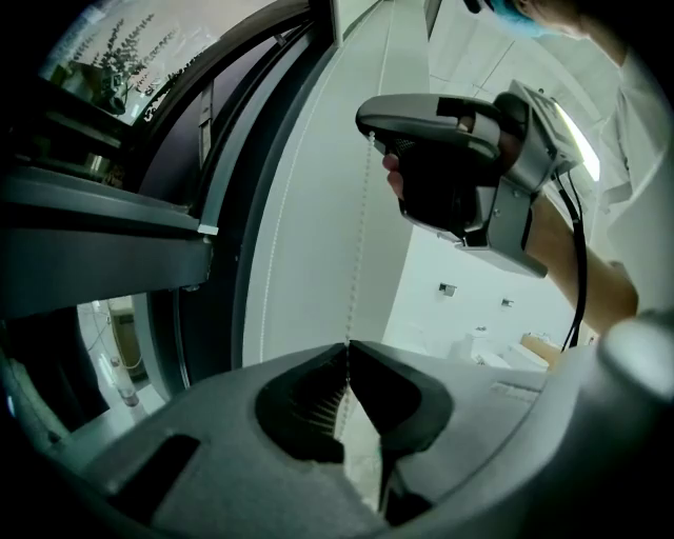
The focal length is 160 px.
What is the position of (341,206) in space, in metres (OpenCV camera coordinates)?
(0.003, -0.090, 0.223)

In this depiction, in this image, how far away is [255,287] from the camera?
24.3 centimetres

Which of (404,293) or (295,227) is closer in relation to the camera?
(295,227)

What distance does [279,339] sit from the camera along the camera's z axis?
254 mm

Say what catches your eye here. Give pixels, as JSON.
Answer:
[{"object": "chain", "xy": [360, 243]}]

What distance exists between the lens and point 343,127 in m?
0.21

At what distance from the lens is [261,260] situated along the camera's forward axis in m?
0.24

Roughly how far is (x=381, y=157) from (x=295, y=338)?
326mm

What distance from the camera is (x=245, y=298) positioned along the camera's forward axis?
0.766ft

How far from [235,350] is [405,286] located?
1.73 meters

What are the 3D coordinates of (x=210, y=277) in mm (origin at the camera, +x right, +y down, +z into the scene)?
(-200, 14, 205)

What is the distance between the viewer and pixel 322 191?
0.22 m

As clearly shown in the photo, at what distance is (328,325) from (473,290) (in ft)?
7.03

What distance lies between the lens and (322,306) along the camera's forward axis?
24.2 cm

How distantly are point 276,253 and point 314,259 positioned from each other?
61 mm

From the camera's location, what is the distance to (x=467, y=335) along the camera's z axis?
1.56 m

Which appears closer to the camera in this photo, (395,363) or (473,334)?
(395,363)

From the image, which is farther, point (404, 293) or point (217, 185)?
point (404, 293)
